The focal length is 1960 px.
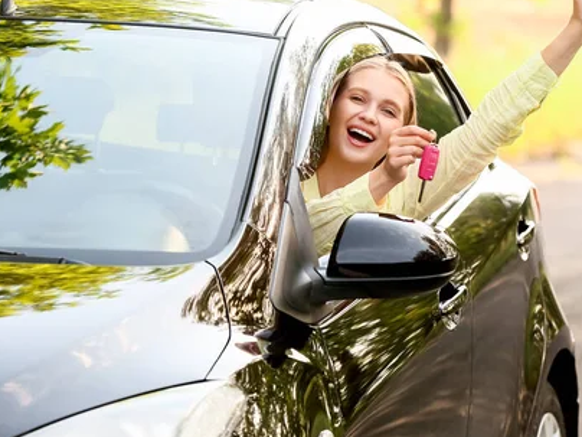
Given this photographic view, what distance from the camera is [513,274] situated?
5.08m

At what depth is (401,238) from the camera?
11.7 feet

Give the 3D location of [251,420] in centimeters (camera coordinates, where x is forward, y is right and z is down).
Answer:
(322, -7, 33)

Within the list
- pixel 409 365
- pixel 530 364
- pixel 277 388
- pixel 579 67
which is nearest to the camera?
pixel 277 388

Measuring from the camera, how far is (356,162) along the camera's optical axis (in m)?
4.44

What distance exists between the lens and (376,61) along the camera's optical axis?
14.9ft

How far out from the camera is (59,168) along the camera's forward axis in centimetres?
391

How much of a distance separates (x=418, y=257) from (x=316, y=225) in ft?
2.01

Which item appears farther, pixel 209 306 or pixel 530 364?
pixel 530 364

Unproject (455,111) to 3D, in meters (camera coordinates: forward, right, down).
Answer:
(5.53, 0.47, -0.30)

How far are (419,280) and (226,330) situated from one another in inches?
16.9

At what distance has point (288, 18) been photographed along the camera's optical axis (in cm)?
434

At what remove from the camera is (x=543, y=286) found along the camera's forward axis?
5490mm

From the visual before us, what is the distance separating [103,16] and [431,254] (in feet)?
3.57

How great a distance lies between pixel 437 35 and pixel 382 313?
2332 cm

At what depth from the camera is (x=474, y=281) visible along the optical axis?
4.69 m

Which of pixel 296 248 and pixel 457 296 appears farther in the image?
pixel 457 296

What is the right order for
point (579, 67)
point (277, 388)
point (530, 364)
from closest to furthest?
point (277, 388) < point (530, 364) < point (579, 67)

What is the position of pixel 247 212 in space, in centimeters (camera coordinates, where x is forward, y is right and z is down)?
(366, -8, -1)

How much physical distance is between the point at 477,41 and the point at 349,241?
55604 mm

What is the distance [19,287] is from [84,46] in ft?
3.13

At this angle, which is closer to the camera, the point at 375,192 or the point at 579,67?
the point at 375,192

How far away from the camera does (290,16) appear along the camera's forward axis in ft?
14.3
